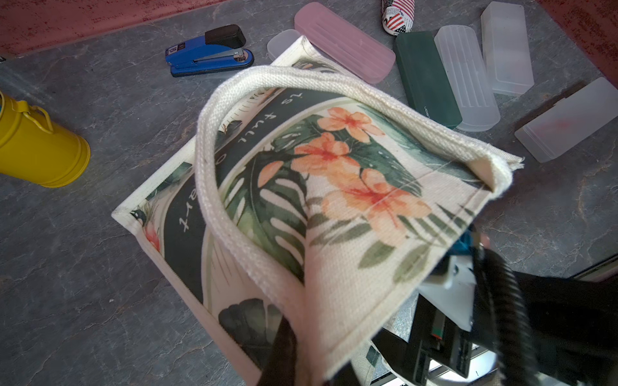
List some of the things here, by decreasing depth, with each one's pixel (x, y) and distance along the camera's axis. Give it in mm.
- american flag pattern object: [398, 15], 424 mm
- pink plastic case: [366, 57], 418 mm
- dark green plastic case: [427, 87], 388 mm
- blue stapler: [220, 49], 387 mm

